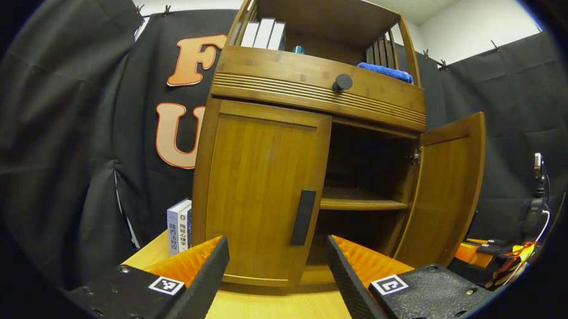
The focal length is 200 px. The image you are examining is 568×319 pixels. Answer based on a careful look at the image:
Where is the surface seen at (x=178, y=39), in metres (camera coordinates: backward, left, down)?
(-0.737, 0.551, -0.698)

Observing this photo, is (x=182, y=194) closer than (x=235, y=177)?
No

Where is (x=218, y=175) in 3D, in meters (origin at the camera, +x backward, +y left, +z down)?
(-0.401, 0.137, 0.041)

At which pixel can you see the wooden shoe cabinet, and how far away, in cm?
(317, 85), 41.2 cm

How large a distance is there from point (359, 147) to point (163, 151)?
875 mm

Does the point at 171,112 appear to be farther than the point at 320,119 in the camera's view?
Yes

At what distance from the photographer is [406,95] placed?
17.13 inches

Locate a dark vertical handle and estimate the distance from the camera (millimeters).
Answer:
(303,217), 398 millimeters

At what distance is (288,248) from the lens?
429 millimetres

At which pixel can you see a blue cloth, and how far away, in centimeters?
[385, 72], 45.7 centimeters

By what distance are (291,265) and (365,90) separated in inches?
20.64

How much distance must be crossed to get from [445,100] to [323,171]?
1.232 m

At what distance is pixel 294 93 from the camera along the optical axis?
40.6 cm

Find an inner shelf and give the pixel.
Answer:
[361, 204]

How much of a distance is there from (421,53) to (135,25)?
1.851 m

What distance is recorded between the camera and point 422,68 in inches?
36.28

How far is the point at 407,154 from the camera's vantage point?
0.499 meters

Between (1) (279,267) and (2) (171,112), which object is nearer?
(1) (279,267)

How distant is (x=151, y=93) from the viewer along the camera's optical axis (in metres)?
0.751

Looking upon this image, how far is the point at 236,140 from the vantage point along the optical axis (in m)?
0.402

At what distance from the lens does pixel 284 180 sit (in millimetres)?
420

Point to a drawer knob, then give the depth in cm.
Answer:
[342, 82], 37.8 cm
